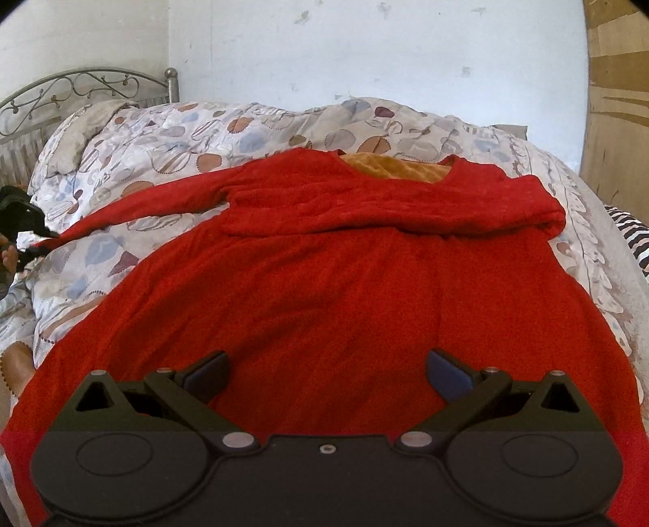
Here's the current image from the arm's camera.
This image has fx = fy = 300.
Point to the sweater, then give the depth in mm.
345,283, 185 millimetres

What's the distance from my viewpoint to the spot at pixel 252,37 (mm)? Reply in plain English.
The picture puts the spot at pixel 252,37 at a depth of 1174 millimetres.

